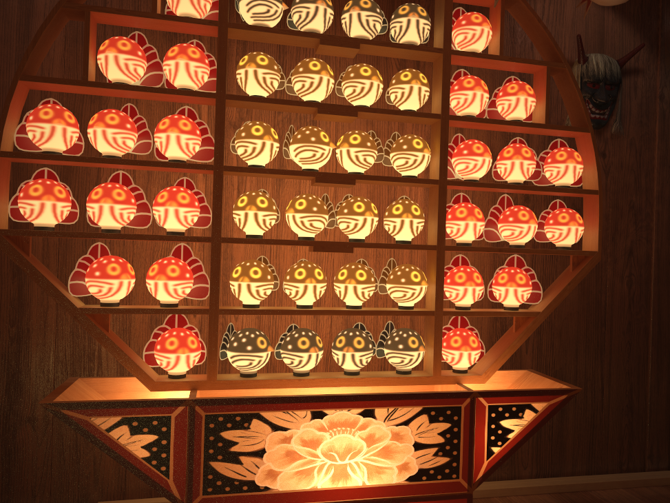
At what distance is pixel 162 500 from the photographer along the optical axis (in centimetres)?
238

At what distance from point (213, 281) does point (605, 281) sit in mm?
1911

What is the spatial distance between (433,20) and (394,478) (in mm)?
1920

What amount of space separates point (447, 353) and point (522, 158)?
72cm

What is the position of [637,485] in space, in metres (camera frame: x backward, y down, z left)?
(-2.74, 1.09, -1.41)

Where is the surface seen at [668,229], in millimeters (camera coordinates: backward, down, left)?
(-2879, -110, -1638)

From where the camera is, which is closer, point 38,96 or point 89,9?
point 89,9

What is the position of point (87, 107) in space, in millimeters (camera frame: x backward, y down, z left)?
(-2426, -553, 951)

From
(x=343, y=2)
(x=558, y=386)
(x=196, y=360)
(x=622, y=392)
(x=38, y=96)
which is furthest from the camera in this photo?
(x=622, y=392)

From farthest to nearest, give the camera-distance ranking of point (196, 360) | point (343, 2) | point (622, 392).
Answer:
point (622, 392), point (343, 2), point (196, 360)

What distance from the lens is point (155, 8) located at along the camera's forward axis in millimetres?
1866

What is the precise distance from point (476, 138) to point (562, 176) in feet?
2.18

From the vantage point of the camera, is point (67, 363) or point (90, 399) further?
point (67, 363)

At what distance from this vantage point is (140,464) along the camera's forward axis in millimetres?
1736

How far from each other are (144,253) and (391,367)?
1.13m

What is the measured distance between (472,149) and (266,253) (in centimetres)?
97

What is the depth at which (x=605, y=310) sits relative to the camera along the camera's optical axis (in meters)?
2.83

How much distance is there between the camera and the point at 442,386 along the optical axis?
7.08ft

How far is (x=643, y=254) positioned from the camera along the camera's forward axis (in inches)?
113

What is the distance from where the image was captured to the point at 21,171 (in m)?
2.39

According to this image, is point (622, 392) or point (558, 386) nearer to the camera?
point (558, 386)

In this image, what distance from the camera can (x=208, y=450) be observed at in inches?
69.7

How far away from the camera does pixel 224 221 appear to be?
8.26 feet
